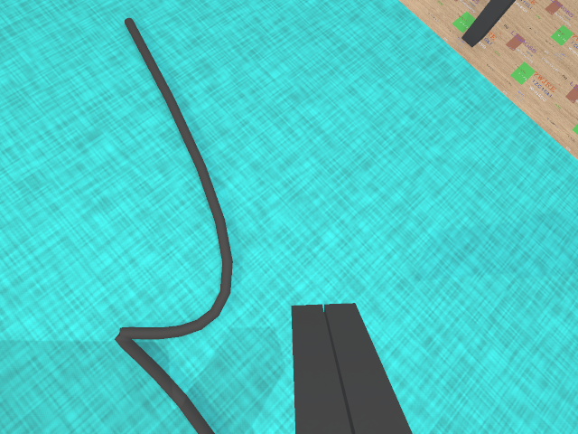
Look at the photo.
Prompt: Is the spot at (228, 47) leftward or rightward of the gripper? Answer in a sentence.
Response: Compared with the jaws, the spot at (228, 47) is off to the left.

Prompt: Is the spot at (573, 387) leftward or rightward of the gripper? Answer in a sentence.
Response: Compared with the jaws, the spot at (573, 387) is off to the right.

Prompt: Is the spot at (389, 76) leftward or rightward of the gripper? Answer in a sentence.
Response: Compared with the jaws, the spot at (389, 76) is off to the right.

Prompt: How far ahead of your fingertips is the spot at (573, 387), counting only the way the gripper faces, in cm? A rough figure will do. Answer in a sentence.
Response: Ignoring sideways offset, the spot at (573, 387) is ahead of the fingertips along the gripper's axis by 5 centimetres.

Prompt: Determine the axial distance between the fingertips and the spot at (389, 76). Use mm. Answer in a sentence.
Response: Depth-wise, along the approach, the spot at (389, 76) lies in front of the fingers by 126 millimetres.

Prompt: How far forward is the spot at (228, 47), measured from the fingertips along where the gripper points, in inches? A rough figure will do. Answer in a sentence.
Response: The forward offset of the spot at (228, 47) from the gripper's fingertips along the tool axis is 5 inches.

